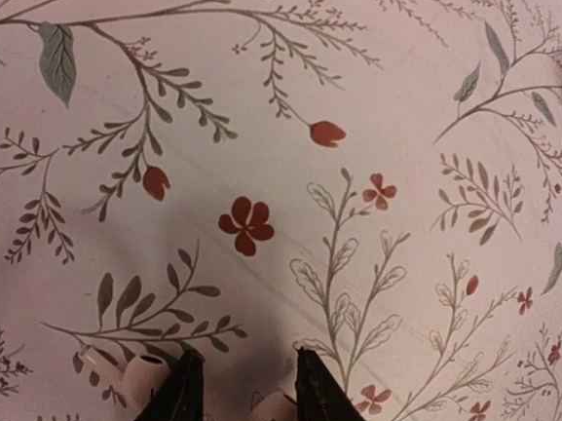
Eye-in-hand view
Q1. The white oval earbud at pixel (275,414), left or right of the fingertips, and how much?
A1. right 0.3 inches

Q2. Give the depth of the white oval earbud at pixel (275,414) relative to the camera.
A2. 3.8 inches

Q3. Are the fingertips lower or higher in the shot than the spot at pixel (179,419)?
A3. higher

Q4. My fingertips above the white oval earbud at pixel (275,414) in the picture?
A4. yes

